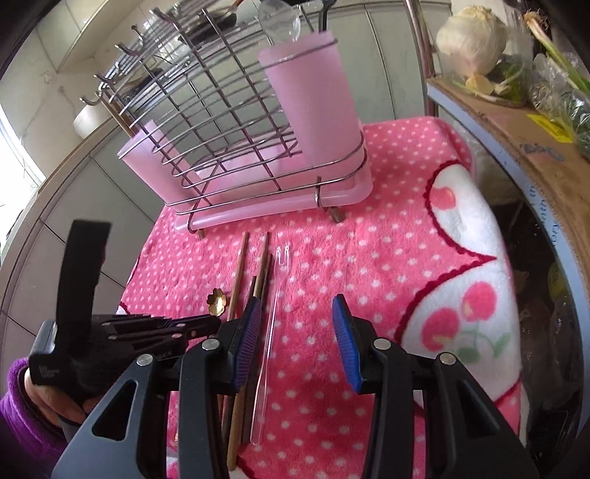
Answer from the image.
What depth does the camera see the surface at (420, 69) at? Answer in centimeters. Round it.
Around 33 cm.

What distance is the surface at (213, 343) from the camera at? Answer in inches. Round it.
Around 3 in.

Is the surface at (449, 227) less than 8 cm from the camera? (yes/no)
No

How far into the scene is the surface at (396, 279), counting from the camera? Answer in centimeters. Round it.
That's 17 cm.

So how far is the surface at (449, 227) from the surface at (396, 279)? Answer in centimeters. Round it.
It comes to 7 cm.

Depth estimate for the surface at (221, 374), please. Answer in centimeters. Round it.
7 cm.

